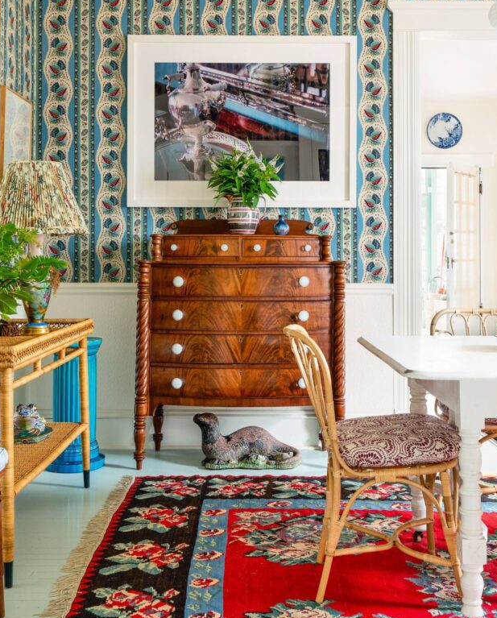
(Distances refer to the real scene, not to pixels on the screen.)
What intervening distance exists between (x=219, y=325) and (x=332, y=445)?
5.64ft

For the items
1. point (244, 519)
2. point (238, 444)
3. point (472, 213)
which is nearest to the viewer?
point (244, 519)

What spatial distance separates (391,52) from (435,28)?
0.98 feet

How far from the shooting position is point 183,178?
4378mm

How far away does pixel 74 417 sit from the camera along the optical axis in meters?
3.90

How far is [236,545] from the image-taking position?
2716 millimetres

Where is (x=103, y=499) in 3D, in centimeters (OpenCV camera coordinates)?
(-69, 91, 331)

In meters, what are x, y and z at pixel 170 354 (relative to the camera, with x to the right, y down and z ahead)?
(-0.44, 0.25, 3.92)

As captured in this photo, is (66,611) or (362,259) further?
(362,259)

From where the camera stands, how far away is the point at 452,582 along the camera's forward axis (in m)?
2.38

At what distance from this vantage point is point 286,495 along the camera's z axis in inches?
132

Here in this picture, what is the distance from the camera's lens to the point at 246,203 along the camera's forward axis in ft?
13.5

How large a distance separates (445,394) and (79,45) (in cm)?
336

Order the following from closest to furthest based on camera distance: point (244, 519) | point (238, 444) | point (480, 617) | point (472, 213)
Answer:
1. point (480, 617)
2. point (244, 519)
3. point (238, 444)
4. point (472, 213)

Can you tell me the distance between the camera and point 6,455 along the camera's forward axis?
2.16 metres

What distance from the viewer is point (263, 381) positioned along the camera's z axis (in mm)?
3883

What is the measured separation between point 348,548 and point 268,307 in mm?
1761

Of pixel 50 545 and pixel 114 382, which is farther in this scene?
pixel 114 382

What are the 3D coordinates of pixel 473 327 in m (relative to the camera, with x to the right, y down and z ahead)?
(2.74, 0.23, 8.45)

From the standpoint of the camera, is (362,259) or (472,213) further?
(472,213)

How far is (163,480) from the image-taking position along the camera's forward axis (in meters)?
3.62

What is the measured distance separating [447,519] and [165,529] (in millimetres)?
1155

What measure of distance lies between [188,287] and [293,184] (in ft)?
3.33
